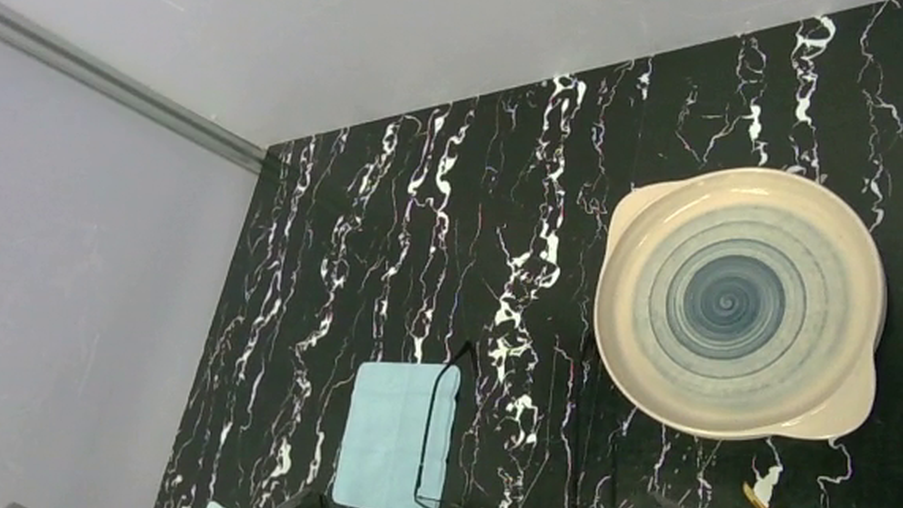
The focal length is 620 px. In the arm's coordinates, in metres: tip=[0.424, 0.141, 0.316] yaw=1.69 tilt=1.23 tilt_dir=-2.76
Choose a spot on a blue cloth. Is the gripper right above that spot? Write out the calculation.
Blue cloth: at (381, 442)
Spot straight below the gripper: (753, 420)
Error right in the image ≈ 0.019 m (as if seen from straight overhead; perspective puts the point's pixel left of the landing spot)
Error up in the image ≈ -0.019 m
Image right, in the arm's axes = (cos(yaw), sin(yaw)) = (cos(1.69), sin(1.69)) = (-0.119, 0.993)
Image up, in the arm's axes = (-sin(yaw), cos(yaw)) = (-0.993, -0.119)
Move = error right × image right + error up × image up = 0.019 × (-0.119, 0.993) + (-0.019) × (-0.993, -0.119) = (0.017, 0.021) m
Target = tip + move = (0.424, 0.141) + (0.017, 0.021) = (0.441, 0.162) m
Length of the move = √(0.017² + 0.021²) = 0.027 m
Lined up (within 0.02 m)? 0.027 ≥ 0.02, so no
